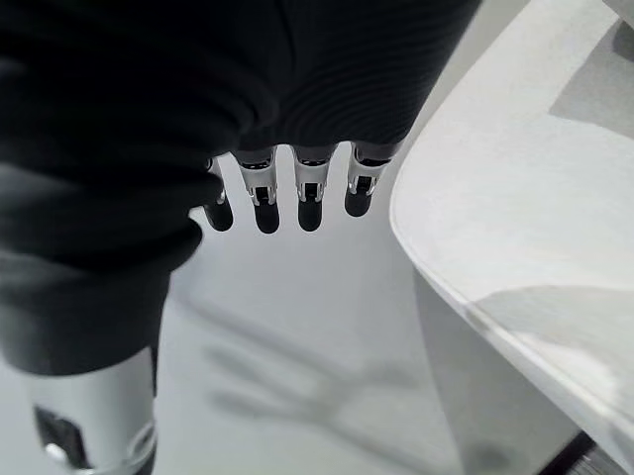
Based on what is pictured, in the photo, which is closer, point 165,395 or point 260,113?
point 260,113

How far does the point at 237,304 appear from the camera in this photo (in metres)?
0.53

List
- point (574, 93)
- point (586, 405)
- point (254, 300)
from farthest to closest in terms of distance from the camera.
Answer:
point (254, 300) → point (574, 93) → point (586, 405)

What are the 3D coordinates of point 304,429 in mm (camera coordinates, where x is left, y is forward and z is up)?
(-5, 575, -326)

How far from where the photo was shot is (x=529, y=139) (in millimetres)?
330

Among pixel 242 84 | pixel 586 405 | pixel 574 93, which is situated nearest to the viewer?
pixel 242 84

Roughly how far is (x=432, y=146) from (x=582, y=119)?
14.6cm

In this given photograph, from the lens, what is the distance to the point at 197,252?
1.672 feet

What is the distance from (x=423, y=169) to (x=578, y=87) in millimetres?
178

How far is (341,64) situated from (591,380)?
190mm

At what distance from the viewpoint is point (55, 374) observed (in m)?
0.06

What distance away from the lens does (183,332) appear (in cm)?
54.4

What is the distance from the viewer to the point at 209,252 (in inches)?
20.01

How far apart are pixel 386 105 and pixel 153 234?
0.06 meters

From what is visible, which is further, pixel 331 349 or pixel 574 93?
pixel 331 349

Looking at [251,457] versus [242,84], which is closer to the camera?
[242,84]

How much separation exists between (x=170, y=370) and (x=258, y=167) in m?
0.53

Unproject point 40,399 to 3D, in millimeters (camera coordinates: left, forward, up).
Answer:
(60, 72, -34)

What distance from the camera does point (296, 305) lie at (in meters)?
0.52

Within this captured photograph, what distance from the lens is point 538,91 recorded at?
1.141 ft

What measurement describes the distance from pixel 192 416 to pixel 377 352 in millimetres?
361

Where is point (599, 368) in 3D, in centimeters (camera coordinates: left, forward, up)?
(-15.1, 15.7, -5.9)

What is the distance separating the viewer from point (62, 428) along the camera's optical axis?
78 millimetres
